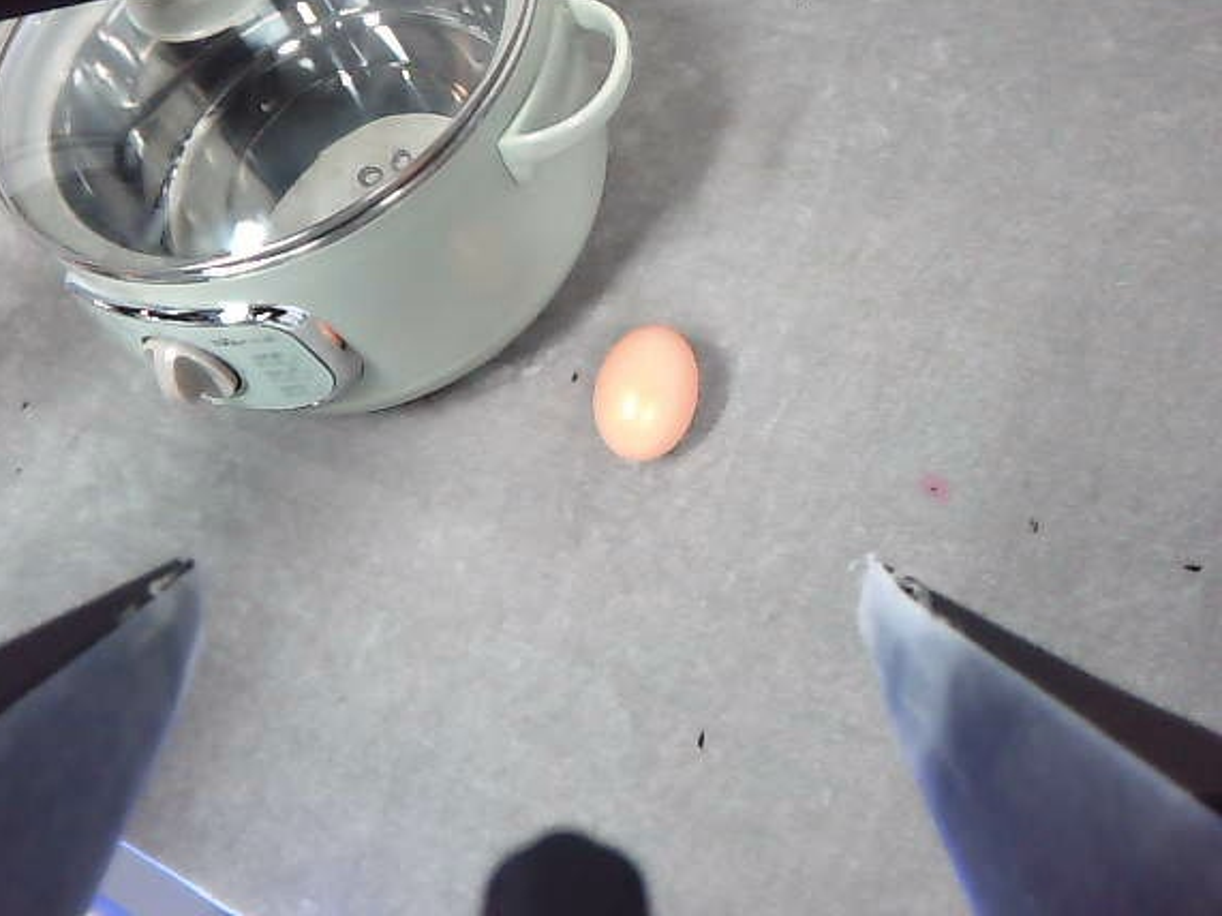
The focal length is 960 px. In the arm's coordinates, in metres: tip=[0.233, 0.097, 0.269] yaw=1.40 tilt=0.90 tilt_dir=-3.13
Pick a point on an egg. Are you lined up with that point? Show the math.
Egg: at (649, 375)
Going straight down, the gripper lands at: (707, 806)
Offset right in the image ~ -0.008 m
Offset up in the image ~ 0.155 m
Image right, in the arm's axes = (cos(yaw), sin(yaw)) = (cos(1.40), sin(1.40)) = (0.170, 0.985)
Image up, in the arm's axes = (-sin(yaw), cos(yaw)) = (-0.985, 0.170)
Move = offset right * image right + offset up * image up = -0.008 * (0.170, 0.985) + 0.155 * (-0.985, 0.170) = (-0.154, 0.018) m
Target = tip + move = (0.233, 0.097) + (-0.154, 0.018) = (0.079, 0.115) m
Length of the move = sqrt((-0.154)**2 + 0.018**2) = 0.155 m
Lined up (within 0.02 m)? 0.155 >= 0.02, so no
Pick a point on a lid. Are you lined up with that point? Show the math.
Lid: at (191, 133)
Going straight down, the gripper lands at: (707, 806)
Offset right in the image ~ -0.229 m
Offset up in the image ~ 0.310 m
Image right, in the arm's axes = (cos(yaw), sin(yaw)) = (cos(1.40), sin(1.40)) = (0.170, 0.985)
Image up, in the arm's axes = (-sin(yaw), cos(yaw)) = (-0.985, 0.170)
Move = offset right * image right + offset up * image up = -0.229 * (0.170, 0.985) + 0.310 * (-0.985, 0.170) = (-0.344, -0.173) m
Target = tip + move = (0.233, 0.097) + (-0.344, -0.173) = (-0.111, -0.076) m
Length of the move = sqrt((-0.344)**2 + (-0.173)**2) = 0.385 m
Lined up (within 0.02 m)? 0.385 >= 0.02, so no
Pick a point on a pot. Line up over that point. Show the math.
Pot: at (311, 176)
Going straight down, the gripper lands at: (707, 806)
Offset right in the image ~ -0.184 m
Offset up in the image ~ 0.310 m
Image right, in the arm's axes = (cos(yaw), sin(yaw)) = (cos(1.40), sin(1.40)) = (0.170, 0.985)
Image up, in the arm's axes = (-sin(yaw), cos(yaw)) = (-0.985, 0.170)
Move = offset right * image right + offset up * image up = -0.184 * (0.170, 0.985) + 0.310 * (-0.985, 0.170) = (-0.337, -0.129) m
Target = tip + move = (0.233, 0.097) + (-0.337, -0.129) = (-0.104, -0.032) m
Length of the move = sqrt((-0.337)**2 + (-0.129)**2) = 0.361 m
Lined up before the move (within 0.02 m)? 0.361 >= 0.02, so no
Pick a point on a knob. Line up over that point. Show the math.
Knob: at (191, 375)
Going straight down, the gripper lands at: (707, 806)
Offset right in the image ~ -0.189 m
Offset up in the image ~ 0.155 m
Image right, in the arm's axes = (cos(yaw), sin(yaw)) = (cos(1.40), sin(1.40)) = (0.170, 0.985)
Image up, in the arm's axes = (-sin(yaw), cos(yaw)) = (-0.985, 0.170)
Move = offset right * image right + offset up * image up = -0.189 * (0.170, 0.985) + 0.155 * (-0.985, 0.170) = (-0.185, -0.160) m
Target = tip + move = (0.233, 0.097) + (-0.185, -0.160) = (0.048, -0.063) m
Length of the move = sqrt((-0.185)**2 + (-0.160)**2) = 0.245 m
Lined up before the move (within 0.02 m)? 0.245 >= 0.02, so no
